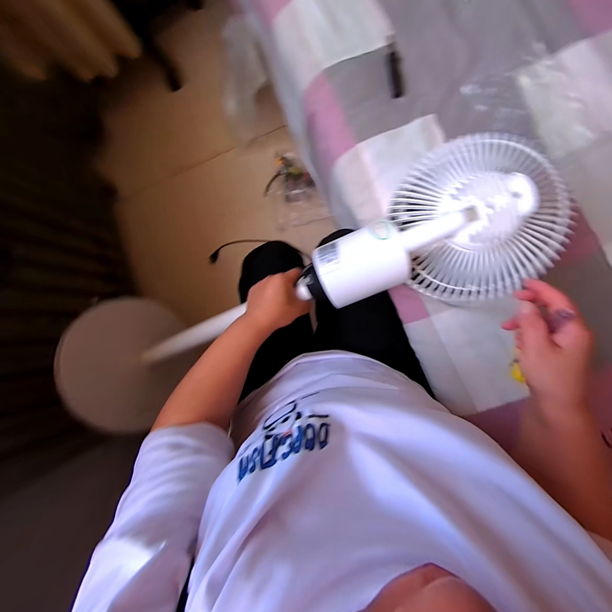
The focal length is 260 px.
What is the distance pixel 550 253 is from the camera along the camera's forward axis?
321mm

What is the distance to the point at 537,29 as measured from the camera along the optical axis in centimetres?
45.3

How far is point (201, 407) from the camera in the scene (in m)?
0.314

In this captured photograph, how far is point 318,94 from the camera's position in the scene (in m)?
0.497

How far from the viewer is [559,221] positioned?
1.042ft

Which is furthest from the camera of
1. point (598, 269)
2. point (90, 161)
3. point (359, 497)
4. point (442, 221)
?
point (90, 161)

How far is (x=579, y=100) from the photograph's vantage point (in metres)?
0.433

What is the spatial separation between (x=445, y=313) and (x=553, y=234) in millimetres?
167

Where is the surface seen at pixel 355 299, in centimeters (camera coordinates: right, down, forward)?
(7.2, -0.9, 37.6)

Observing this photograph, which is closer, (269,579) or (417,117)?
(269,579)

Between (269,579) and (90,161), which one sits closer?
(269,579)

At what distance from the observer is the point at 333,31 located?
0.488 meters

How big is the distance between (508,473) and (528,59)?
64.4 centimetres

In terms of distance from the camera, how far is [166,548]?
167 mm

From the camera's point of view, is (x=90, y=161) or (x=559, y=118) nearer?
(x=559, y=118)

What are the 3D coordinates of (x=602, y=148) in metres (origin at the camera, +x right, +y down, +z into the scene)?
(0.486, -0.258, 0.429)

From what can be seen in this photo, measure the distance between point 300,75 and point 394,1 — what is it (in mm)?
207

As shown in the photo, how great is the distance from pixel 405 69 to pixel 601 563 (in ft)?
2.187

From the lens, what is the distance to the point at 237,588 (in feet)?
0.479

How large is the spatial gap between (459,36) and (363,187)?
32.0cm

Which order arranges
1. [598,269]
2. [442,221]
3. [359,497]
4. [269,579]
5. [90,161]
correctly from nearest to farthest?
[269,579] → [359,497] → [442,221] → [598,269] → [90,161]

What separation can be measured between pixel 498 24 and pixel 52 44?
1.076 meters

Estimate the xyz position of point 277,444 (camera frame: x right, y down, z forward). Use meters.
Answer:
(-0.023, 0.112, 0.212)
